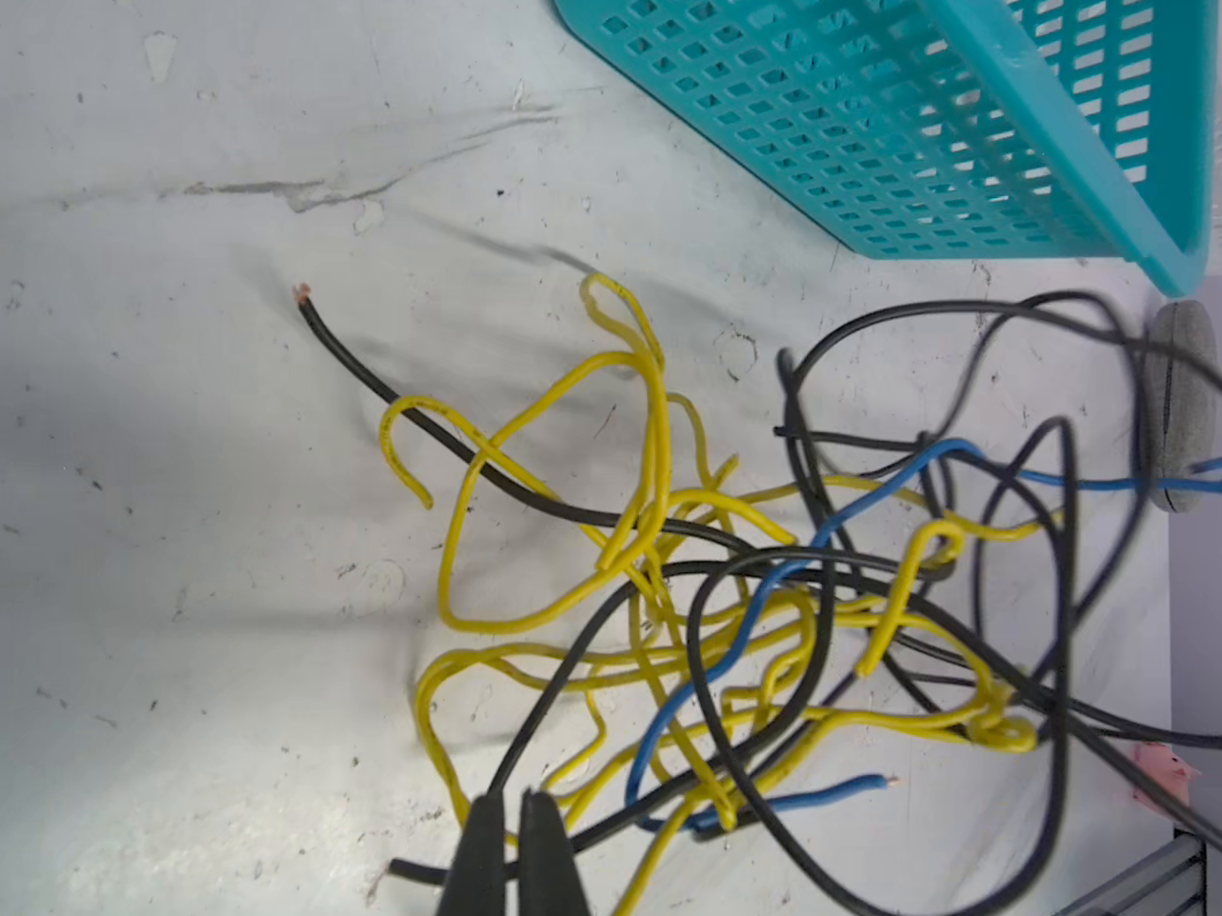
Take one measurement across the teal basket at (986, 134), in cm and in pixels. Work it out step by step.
Actual span ≈ 20.2 cm
Edge pixels: (660, 101), (1211, 101)
Apparent span = 1211 - 660 = 551 px
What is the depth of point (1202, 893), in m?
0.550
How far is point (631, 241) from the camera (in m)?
0.222
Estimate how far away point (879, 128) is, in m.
0.197
